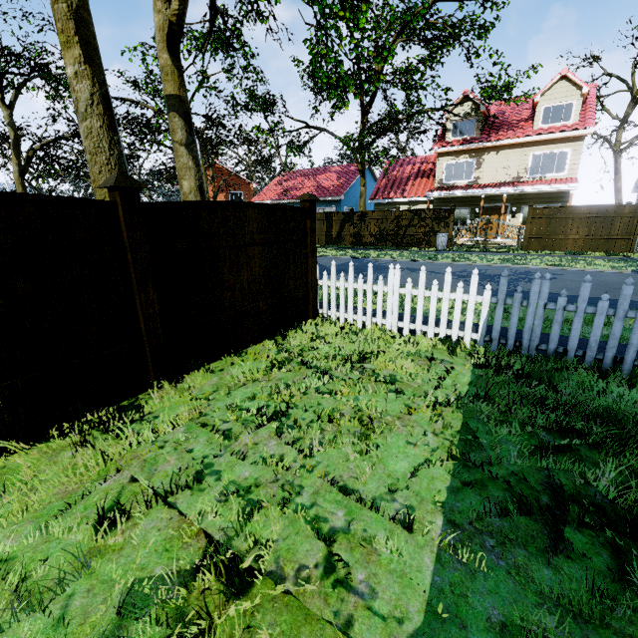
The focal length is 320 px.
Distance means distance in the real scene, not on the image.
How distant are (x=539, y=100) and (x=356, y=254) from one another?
45.4 ft

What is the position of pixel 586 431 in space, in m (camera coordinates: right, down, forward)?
(2.35, 0.98, 2.80)

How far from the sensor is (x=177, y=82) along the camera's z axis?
10438 mm

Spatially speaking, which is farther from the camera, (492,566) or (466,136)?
(466,136)

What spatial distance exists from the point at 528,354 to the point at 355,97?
14.2 metres

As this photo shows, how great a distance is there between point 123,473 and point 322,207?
28.7 m

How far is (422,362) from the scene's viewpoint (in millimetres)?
4371

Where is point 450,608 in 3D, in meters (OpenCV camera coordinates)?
(0.64, 1.41, 1.55)

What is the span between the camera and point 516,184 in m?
18.8

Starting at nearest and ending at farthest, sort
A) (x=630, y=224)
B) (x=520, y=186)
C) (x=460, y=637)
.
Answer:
1. (x=460, y=637)
2. (x=630, y=224)
3. (x=520, y=186)

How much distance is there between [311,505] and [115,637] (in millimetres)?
1123

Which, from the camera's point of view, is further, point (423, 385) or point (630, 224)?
point (630, 224)

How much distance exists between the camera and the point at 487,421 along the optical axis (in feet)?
9.89

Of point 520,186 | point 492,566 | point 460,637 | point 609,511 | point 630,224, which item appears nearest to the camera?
point 460,637

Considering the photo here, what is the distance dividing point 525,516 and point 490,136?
2399cm

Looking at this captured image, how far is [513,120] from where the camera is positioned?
66.5ft

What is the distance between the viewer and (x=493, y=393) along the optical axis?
11.6 feet

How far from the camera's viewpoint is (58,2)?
3.92 meters

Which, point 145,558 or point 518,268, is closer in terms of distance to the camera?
point 145,558

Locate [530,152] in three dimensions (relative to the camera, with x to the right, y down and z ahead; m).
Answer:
(12.84, -10.12, 19.33)

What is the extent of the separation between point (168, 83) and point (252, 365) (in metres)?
11.0

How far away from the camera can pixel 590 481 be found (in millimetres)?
2293

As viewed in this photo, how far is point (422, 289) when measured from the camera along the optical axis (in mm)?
5047
